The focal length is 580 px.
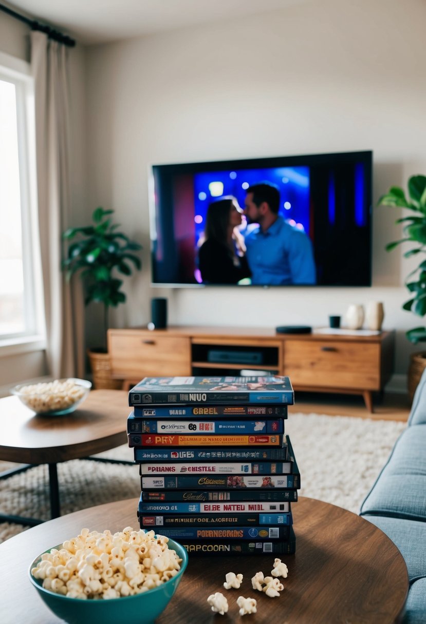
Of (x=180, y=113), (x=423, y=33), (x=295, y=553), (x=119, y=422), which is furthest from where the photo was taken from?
(x=180, y=113)

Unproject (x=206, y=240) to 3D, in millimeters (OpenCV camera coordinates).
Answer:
(-45, -523, 4262)

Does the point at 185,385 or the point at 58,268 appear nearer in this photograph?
the point at 185,385

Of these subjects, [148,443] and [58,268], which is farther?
[58,268]

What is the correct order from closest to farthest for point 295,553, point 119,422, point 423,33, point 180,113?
1. point 295,553
2. point 119,422
3. point 423,33
4. point 180,113

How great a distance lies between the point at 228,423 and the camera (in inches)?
35.8

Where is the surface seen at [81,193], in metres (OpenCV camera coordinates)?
(-1.08, -0.98, 4.78)

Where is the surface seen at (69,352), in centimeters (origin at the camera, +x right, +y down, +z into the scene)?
(-108, 30, 436)

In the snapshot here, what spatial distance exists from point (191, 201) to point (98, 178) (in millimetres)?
990

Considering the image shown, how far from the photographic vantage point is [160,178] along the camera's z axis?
4344 millimetres

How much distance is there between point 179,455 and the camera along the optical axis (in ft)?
3.01

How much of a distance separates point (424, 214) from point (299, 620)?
3.00 meters

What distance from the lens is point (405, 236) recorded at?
3848mm

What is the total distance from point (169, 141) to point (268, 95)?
84 centimetres

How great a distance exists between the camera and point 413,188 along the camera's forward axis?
344 cm

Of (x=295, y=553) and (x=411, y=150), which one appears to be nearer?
(x=295, y=553)

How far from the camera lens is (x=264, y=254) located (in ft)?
13.5

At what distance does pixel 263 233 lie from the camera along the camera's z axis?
4.09 metres

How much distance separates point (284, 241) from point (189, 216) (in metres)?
0.75

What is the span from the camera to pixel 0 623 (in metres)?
0.74

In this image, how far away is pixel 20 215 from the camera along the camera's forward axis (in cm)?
421

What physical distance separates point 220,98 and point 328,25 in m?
0.89

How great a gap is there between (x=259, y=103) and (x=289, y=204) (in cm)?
80
